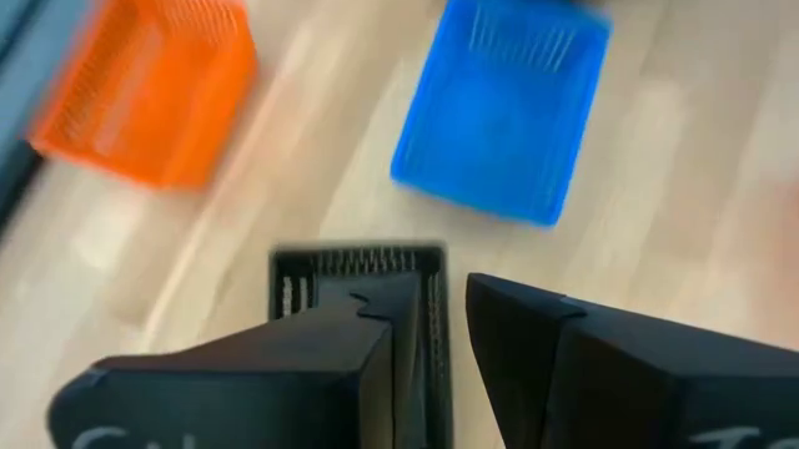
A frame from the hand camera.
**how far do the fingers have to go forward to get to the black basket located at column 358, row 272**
about 18.6 cm

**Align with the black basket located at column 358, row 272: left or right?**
left

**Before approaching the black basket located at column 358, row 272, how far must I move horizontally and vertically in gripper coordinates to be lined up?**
left 4.5 cm, down 8.4 cm

